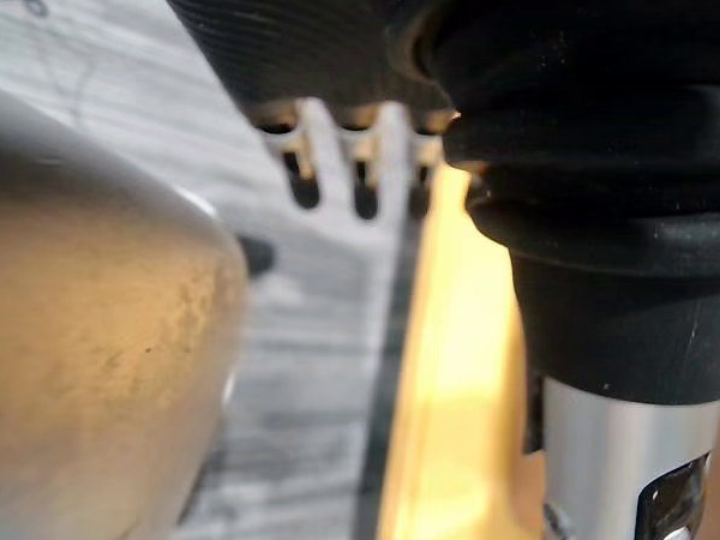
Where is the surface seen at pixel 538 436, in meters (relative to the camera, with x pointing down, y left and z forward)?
(0.035, -0.038, 0.074)

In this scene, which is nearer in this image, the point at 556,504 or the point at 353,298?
the point at 556,504

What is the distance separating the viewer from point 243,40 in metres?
0.073

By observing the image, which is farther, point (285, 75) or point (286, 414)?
point (286, 414)

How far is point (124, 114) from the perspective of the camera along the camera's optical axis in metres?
0.515

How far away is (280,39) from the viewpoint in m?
0.072

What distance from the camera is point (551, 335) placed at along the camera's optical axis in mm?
67

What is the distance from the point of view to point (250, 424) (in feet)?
1.784

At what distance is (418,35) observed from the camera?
0.211 feet

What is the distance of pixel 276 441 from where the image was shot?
1.831 feet

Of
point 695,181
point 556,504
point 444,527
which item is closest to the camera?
point 695,181

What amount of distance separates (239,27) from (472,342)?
47.4cm

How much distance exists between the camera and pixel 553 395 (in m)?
0.069

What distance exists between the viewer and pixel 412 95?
93 mm

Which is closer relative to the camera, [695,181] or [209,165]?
[695,181]

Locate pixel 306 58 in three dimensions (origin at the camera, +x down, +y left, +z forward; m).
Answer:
(-0.044, 0.011, 0.079)

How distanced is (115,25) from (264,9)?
619 millimetres

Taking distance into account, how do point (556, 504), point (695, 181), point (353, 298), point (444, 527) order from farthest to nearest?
1. point (353, 298)
2. point (444, 527)
3. point (556, 504)
4. point (695, 181)

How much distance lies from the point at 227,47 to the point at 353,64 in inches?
0.99

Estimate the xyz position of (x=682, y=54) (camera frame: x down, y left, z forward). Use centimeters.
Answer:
(-2.7, -4.1, 4.5)

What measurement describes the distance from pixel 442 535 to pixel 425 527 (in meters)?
0.030

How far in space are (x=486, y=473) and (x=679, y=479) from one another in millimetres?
507

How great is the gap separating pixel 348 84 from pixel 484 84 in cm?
3.8
